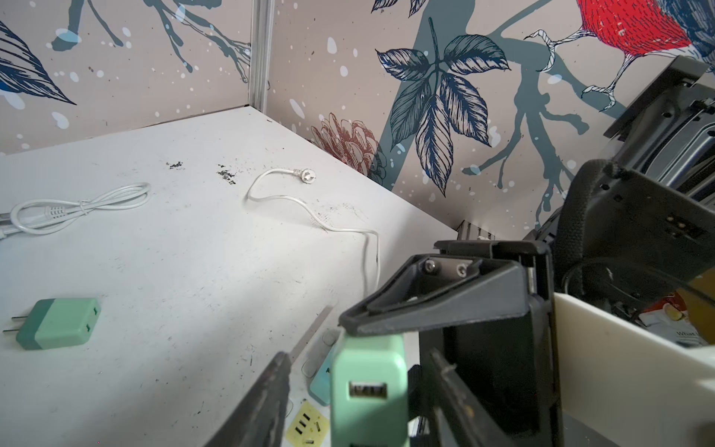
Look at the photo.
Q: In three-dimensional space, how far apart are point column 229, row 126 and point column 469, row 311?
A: 72.3cm.
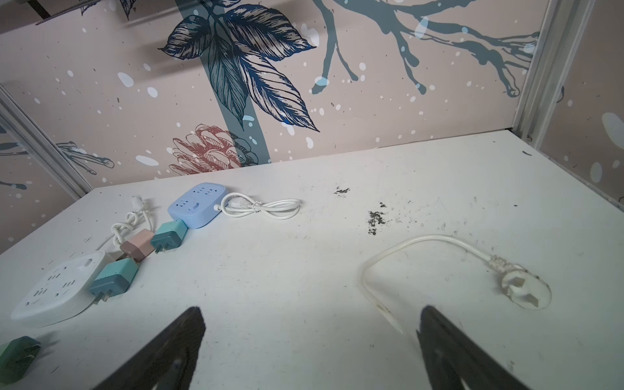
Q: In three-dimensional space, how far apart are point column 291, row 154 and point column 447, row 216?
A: 37.9cm.
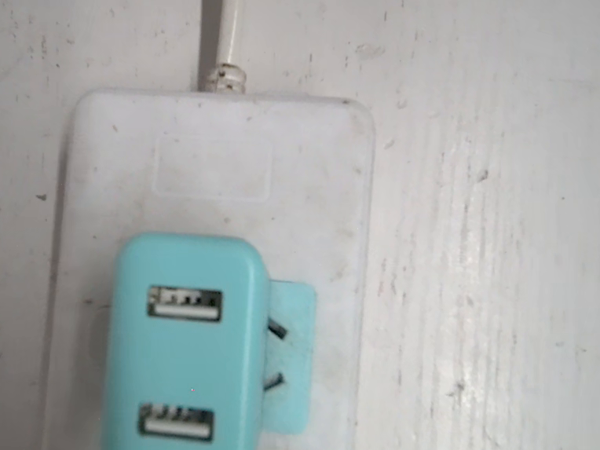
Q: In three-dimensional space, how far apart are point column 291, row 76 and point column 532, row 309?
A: 9.4cm.
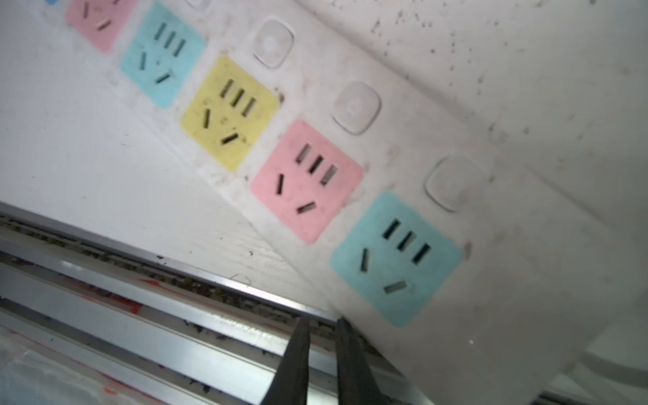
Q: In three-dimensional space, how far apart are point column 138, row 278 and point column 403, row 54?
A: 19.4cm.
